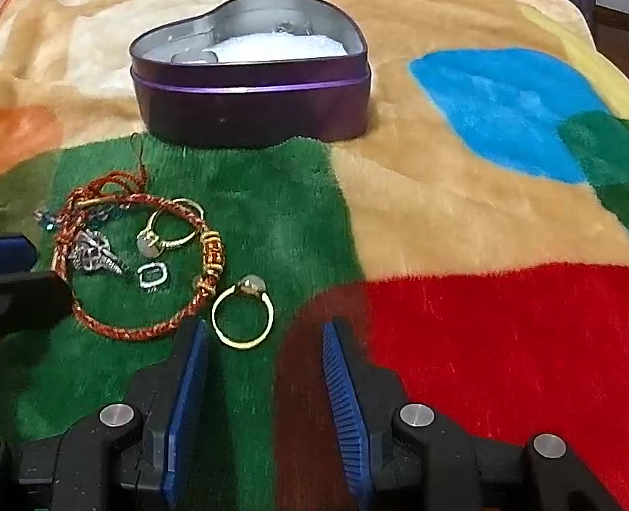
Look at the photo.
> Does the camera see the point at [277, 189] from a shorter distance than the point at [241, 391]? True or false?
false
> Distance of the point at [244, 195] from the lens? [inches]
6.1 in from the camera.
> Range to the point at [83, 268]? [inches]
It's 5.5 in away.
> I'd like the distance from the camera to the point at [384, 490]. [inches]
Its depth is about 2.7 in.
